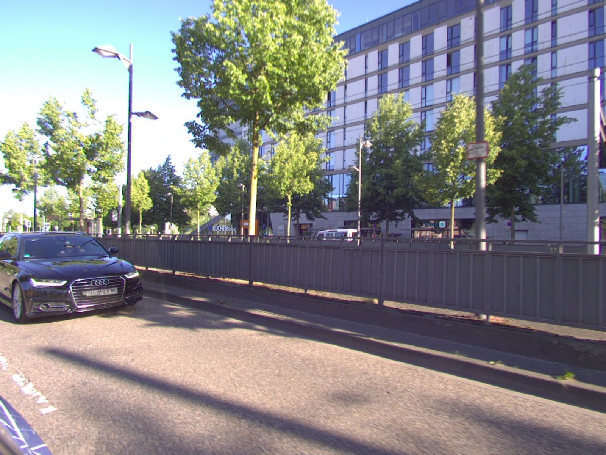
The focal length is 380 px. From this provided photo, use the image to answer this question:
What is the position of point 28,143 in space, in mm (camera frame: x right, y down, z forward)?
(-16160, -4824, 22396)

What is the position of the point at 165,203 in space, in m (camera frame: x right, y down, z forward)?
(-20.85, -3.52, 57.50)

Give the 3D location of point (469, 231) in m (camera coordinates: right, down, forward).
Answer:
(17.77, 0.44, 40.09)

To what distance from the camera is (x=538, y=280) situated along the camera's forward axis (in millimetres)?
4053

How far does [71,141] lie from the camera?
14.0 metres

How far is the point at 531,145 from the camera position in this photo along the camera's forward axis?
23925 mm

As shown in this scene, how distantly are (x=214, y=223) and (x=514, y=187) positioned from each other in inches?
2201

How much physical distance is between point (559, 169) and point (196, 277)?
25149 millimetres

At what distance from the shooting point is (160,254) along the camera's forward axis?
31.2ft

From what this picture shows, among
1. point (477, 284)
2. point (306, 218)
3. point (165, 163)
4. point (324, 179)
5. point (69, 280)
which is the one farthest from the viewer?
point (165, 163)

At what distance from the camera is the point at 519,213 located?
26.9 m

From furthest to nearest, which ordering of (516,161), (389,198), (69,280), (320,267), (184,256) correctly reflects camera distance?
(389,198) > (516,161) > (184,256) > (69,280) > (320,267)

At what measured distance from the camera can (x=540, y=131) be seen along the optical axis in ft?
76.4

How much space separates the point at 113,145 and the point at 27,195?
34.3ft

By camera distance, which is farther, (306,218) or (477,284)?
(306,218)

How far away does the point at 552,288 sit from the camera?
3959mm

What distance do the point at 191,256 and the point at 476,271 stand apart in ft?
20.2

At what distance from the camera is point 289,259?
6.55 m

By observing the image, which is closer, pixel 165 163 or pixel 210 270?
pixel 210 270

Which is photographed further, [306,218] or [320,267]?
[306,218]

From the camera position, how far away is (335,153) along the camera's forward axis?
52.2 m

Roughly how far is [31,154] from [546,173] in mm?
31754

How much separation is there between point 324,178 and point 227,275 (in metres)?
29.8
